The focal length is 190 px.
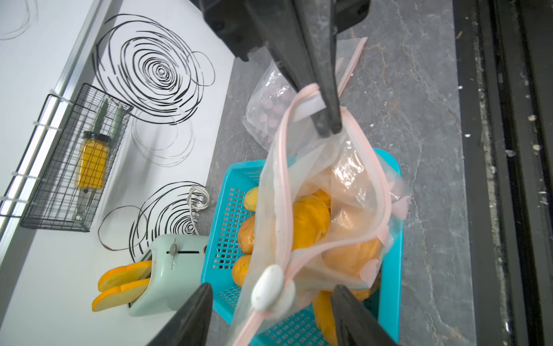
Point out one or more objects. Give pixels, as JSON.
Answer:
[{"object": "white slider", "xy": [267, 287]}]

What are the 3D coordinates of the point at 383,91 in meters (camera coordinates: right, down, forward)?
(0.183, -0.130, 0.326)

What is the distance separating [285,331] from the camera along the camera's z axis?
0.888ft

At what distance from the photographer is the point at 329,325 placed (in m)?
0.198

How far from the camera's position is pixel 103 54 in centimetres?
55.3

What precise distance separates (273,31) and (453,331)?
0.336m

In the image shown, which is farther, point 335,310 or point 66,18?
point 66,18

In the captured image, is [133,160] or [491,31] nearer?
[491,31]

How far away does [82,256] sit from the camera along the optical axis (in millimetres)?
507

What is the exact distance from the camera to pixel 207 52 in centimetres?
77.1

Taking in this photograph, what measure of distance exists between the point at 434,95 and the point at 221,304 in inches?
18.08

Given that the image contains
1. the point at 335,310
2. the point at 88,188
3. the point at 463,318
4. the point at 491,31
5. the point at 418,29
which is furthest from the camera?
the point at 88,188

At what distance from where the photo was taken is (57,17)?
48.3cm

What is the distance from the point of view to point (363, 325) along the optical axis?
6.1cm

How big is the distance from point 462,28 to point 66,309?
955mm

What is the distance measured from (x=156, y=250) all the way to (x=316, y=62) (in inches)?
20.58

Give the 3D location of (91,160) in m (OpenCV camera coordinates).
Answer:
(-0.370, -0.027, 0.389)

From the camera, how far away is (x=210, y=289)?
0.080 m
